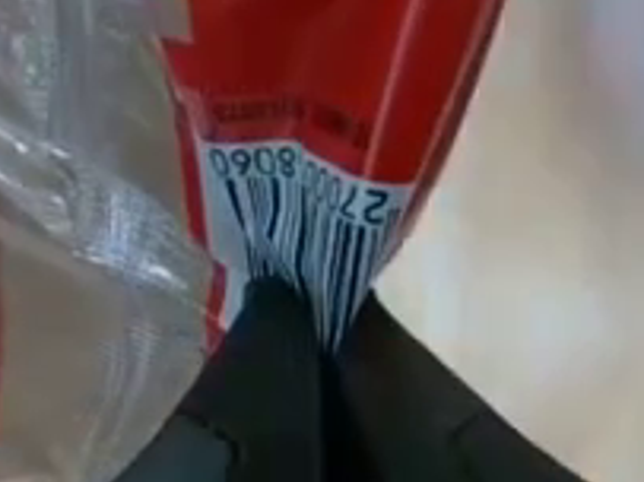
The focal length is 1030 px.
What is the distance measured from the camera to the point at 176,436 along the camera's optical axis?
0.235 feet

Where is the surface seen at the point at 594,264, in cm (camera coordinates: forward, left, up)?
(36.1, -9.0, -0.7)

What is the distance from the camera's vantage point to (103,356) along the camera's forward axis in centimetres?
13.0

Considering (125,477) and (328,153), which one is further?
(328,153)

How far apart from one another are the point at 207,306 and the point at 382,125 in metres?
0.034

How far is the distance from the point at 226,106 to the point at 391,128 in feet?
0.058

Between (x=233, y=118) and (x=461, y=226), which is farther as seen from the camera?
(x=461, y=226)

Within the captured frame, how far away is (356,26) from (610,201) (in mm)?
280

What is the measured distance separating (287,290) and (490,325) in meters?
0.263

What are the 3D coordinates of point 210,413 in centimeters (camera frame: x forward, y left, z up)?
(7.5, 0.8, -1.2)

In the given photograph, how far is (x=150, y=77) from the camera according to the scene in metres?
0.113

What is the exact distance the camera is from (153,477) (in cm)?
6.6

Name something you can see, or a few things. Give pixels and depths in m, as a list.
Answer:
- barcode [277, 226]: 0.105 m

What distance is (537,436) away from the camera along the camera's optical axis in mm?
353

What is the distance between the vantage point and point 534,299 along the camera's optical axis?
0.360 meters

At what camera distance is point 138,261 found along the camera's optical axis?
12.4cm

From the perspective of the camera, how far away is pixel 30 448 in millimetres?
138

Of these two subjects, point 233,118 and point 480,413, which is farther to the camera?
point 233,118
